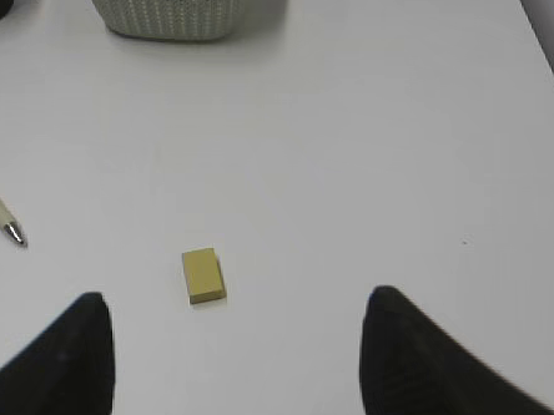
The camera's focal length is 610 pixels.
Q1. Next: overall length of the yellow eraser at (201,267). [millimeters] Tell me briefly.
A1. Lengthwise, the yellow eraser at (201,267) comes in at around 33 millimeters.

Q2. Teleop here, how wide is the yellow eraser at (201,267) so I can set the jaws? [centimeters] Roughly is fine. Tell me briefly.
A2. For the yellow eraser at (201,267), the width is 2 centimeters.

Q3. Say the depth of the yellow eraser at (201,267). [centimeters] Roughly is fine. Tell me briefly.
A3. Looking through the camera, the yellow eraser at (201,267) is about 38 centimeters away.

